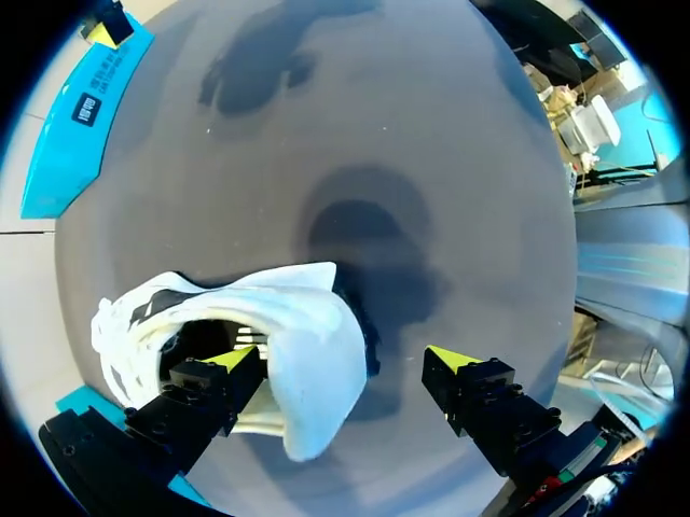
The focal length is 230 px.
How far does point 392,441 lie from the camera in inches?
7.19

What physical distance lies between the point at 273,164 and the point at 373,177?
8.2 cm

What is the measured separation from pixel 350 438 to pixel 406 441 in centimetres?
6.1

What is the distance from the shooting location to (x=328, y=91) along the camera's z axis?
16.3 centimetres

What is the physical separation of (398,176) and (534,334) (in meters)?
0.217

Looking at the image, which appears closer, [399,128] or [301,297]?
[301,297]

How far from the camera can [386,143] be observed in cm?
16.6

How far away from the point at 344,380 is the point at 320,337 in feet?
0.058

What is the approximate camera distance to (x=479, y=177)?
0.165 m

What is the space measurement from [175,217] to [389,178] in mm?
200

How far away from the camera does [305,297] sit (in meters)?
0.098

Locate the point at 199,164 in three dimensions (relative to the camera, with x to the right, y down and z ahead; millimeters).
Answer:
(-135, -94, 169)

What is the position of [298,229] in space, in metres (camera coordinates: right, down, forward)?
(-0.035, -0.026, 0.171)

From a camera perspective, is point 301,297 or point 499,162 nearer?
point 301,297

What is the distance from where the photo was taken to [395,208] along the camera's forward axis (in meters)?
0.169

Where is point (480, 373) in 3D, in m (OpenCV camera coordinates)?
(0.050, 0.040, 0.066)

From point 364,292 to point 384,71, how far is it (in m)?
0.210

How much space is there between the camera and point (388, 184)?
0.168 meters

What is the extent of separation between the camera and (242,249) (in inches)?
6.82

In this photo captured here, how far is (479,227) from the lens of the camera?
0.168 metres
